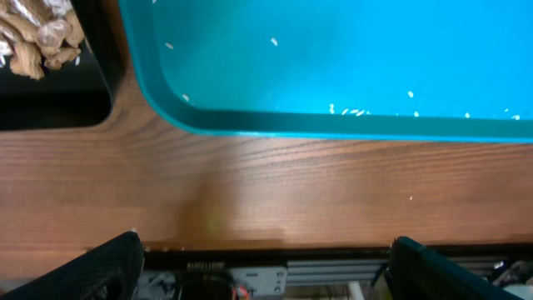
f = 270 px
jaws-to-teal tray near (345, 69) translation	Right 0.060 m; up 0.037 m; forward 0.142 m.
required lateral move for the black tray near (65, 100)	Left.
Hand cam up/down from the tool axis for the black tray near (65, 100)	Up.
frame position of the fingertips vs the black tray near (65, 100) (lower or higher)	Lower.
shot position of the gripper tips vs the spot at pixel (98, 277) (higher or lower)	Higher.
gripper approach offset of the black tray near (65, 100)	0.129 m.
